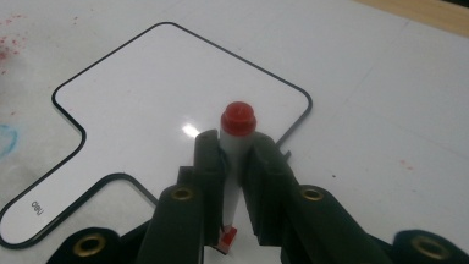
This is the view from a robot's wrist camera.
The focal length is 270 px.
* **object width the red cap:** 1.1 centimetres
* **the red cap depth value:** 8.5 centimetres
